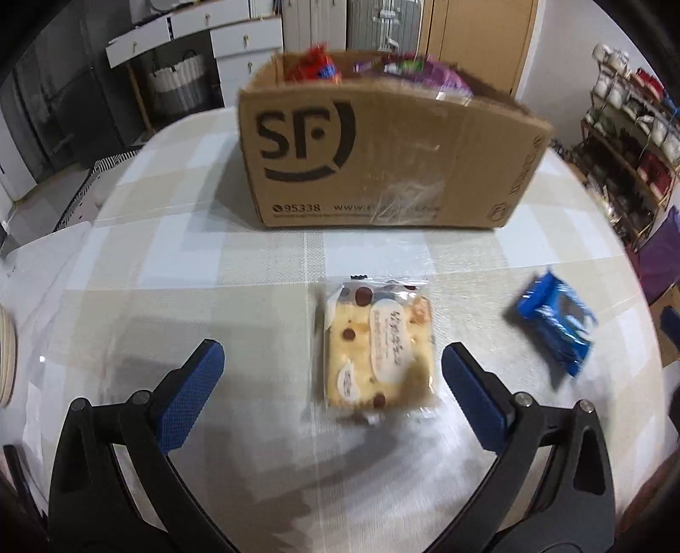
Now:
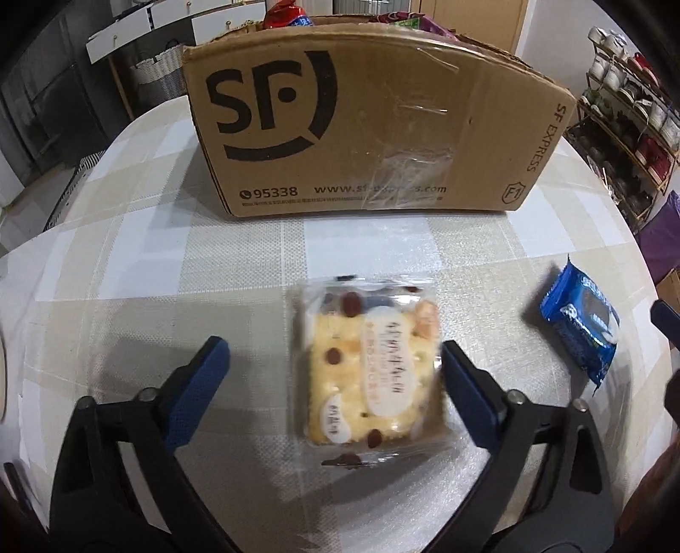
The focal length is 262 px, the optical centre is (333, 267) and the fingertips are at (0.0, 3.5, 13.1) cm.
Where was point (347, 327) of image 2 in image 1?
[359, 313]
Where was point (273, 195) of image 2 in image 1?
[300, 209]
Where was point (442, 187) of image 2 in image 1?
[436, 207]
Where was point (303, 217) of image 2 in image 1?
[323, 229]
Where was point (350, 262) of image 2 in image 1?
[360, 265]
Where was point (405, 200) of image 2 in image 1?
[406, 218]
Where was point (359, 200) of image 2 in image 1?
[369, 217]
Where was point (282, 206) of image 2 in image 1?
[306, 219]
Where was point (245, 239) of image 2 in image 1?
[274, 244]
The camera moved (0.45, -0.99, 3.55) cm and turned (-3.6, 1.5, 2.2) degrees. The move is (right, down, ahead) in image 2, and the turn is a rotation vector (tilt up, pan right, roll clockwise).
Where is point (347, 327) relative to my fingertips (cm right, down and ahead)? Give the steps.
In image 1: (359, 313)
Lens distortion: small
With the camera's turn undone = (359, 313) rotated by (3.6, -1.5, -2.2) degrees = (353, 295)
Disparity in y = 295 - 327 = -32 px
Pixels from centre = 295 - 267 = 28 px
Depth = (focal length × move down - pixels from centre × move ahead) / disparity = (262 × (-0.99) - 28 × 3.55) / (-32) = (-259.38 - 99.4) / (-32) = -358.78 / (-32) = 11.2 cm
Right of the camera = (x - centre x) × depth / focal length = (347 - 333) × 11.2 / 262 = 0.6 cm
Down from the camera = (y - centre y) × depth / focal length = (327 - 267) × 11.2 / 262 = 2.6 cm
From the fingertips = (right, down, depth) - fingertips = (0.6, 2.6, 11.2) - (0.0, 3.5, 13.1) = (0.6, -0.9, -1.9) cm
If I closed now, would that point be between the fingertips? maybe
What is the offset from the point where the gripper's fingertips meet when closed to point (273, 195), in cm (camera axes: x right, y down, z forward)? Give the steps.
In image 1: (300, 209)
Lens distortion: too large to triangulate
Estimated depth ≈ 14.5 cm
Right of the camera ≈ -3.4 cm
Down from the camera ≈ -4.2 cm
From the fingertips = (right, down, depth) - fingertips = (-3.4, -4.2, 14.5) - (0.0, 3.5, 13.1) = (-3.4, -7.7, 1.4) cm
If I closed now, would that point be between the fingertips? no
